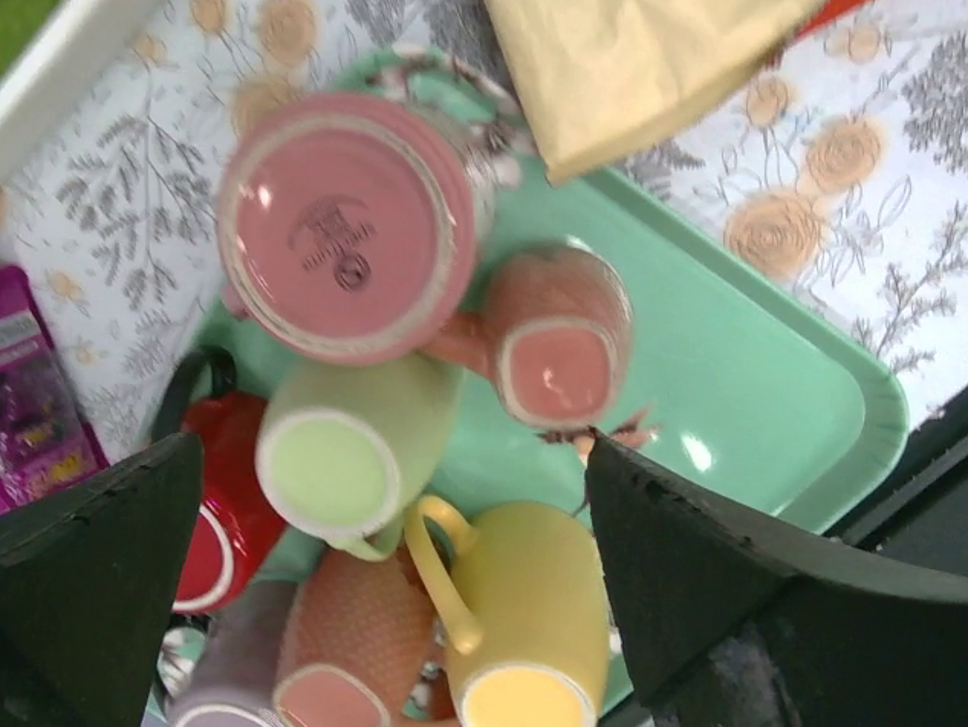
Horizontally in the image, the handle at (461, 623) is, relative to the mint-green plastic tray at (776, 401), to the left.
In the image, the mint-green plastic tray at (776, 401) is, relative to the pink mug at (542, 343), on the right.
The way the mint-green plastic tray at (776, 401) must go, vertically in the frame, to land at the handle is down.
